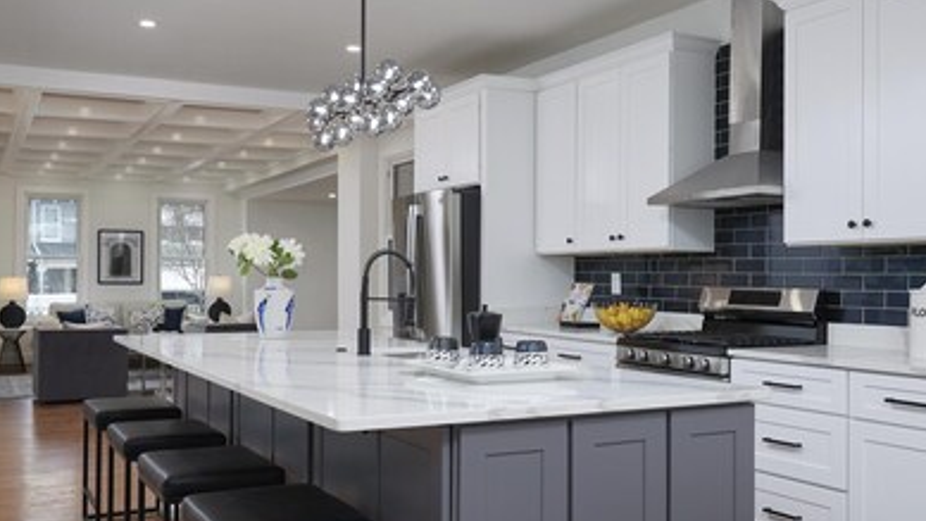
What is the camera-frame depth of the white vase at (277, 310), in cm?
426.2
